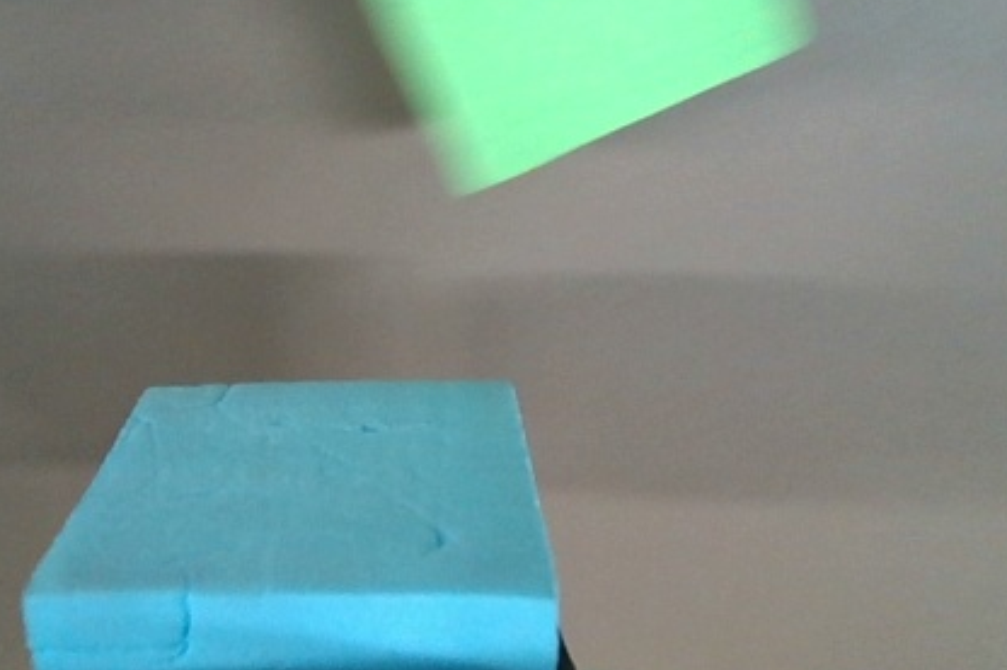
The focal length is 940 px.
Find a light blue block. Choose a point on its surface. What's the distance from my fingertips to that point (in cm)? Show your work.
Where the fingertips would meet: at (326, 615), depth ≈ 16.4 cm
Light blue block: at (294, 615), depth ≈ 10.6 cm
Ahead = object depth - fingertip depth = 10.6 - 16.4 = -5.8 cm
Right of the fingertips ≈ 0.0 cm
Down from the fingertips ≈ -2.1 cm
Total distance = √(ahead² + right² + down²) = √((-5.8)² + 0.0² + (-2.1)²) = 6.2 cm
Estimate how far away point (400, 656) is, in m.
0.107
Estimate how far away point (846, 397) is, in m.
0.247
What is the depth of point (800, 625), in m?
0.275
